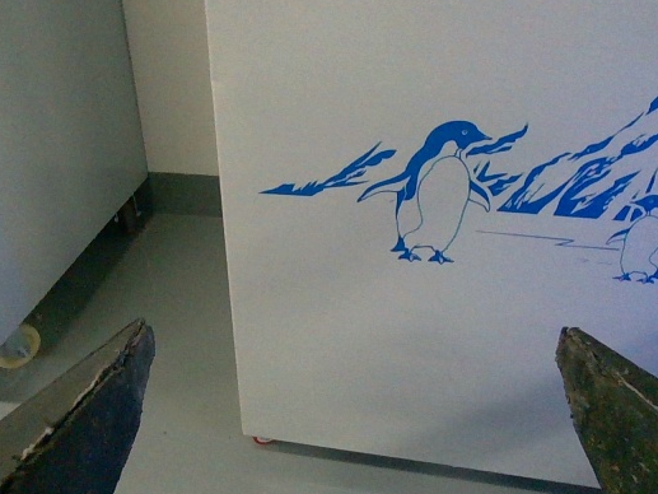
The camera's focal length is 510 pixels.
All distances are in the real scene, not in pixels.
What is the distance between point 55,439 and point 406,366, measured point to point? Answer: 45.6 cm
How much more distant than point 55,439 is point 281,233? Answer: 37.0 cm
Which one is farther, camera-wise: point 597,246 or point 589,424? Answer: point 597,246
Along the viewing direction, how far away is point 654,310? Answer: 42.5 cm
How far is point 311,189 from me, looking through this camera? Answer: 41.1 cm
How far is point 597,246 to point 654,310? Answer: 8.1 cm
